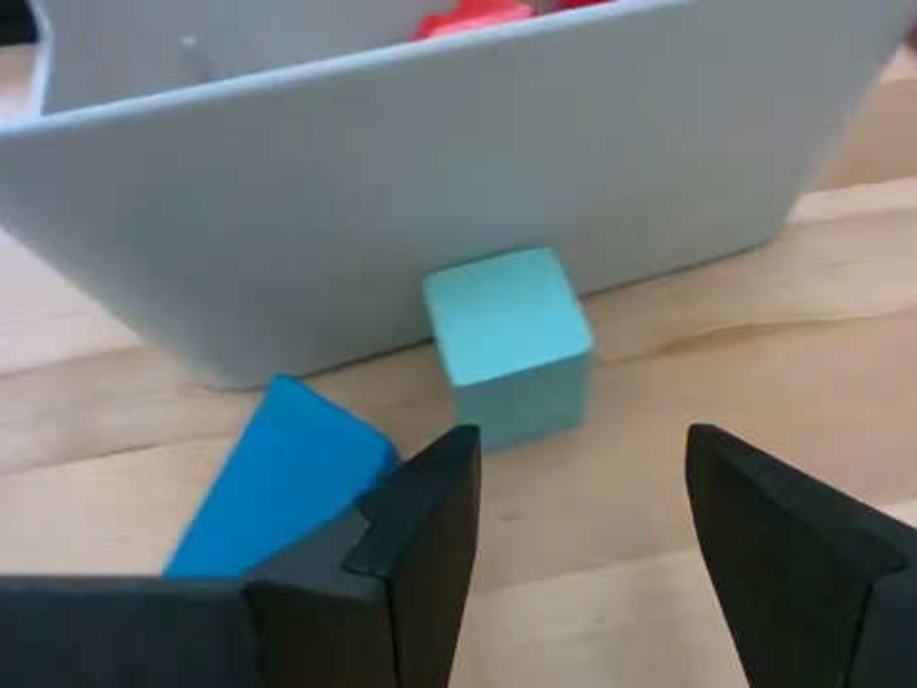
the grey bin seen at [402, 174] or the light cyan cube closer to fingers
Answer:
The light cyan cube
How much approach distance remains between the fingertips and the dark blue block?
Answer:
12 mm
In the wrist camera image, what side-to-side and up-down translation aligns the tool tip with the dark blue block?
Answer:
Left by 57 mm, down by 12 mm
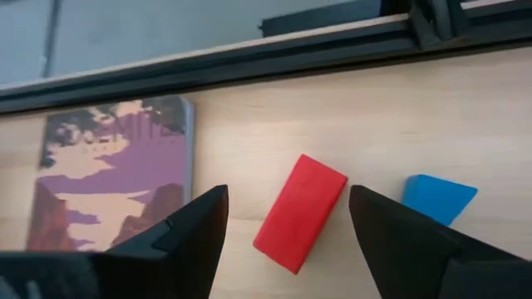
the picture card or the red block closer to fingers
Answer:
The red block
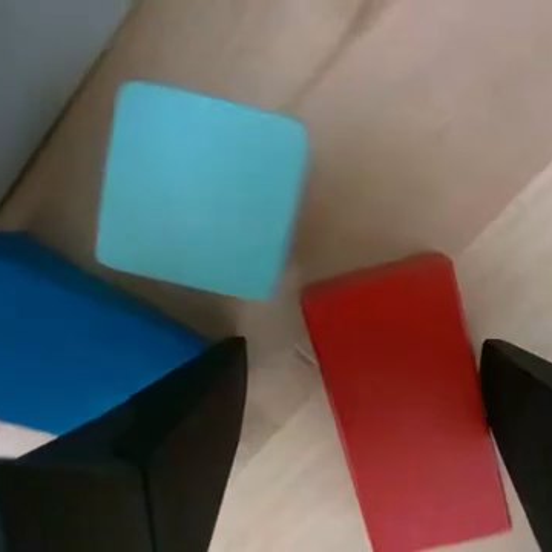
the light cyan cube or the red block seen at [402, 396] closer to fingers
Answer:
The red block
